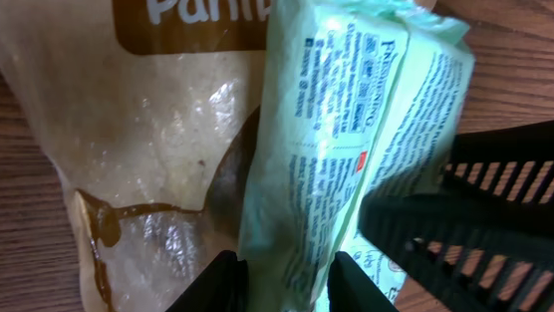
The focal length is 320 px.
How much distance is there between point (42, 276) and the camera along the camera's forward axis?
0.132 metres

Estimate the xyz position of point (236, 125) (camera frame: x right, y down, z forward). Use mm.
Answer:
(-16, -12, 130)

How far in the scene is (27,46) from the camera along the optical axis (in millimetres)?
104

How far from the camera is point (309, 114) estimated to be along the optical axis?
79 millimetres

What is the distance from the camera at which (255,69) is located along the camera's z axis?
4.91 inches

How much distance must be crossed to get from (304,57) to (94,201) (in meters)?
0.101

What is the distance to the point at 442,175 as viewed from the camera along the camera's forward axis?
0.113 m

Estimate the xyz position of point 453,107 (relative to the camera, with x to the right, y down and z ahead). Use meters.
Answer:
(0.056, -0.015, 0.101)

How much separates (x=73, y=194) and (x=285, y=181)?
88 millimetres

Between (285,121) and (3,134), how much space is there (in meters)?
0.100

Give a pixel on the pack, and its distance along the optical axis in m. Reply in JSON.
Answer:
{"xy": [347, 124], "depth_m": 0.083}

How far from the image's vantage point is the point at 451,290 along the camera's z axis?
99mm

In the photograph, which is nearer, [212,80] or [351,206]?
[351,206]

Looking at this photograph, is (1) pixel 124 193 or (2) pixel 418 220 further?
(1) pixel 124 193

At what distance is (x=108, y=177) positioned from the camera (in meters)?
0.124

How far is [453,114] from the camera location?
10.2cm

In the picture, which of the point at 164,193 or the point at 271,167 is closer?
the point at 271,167
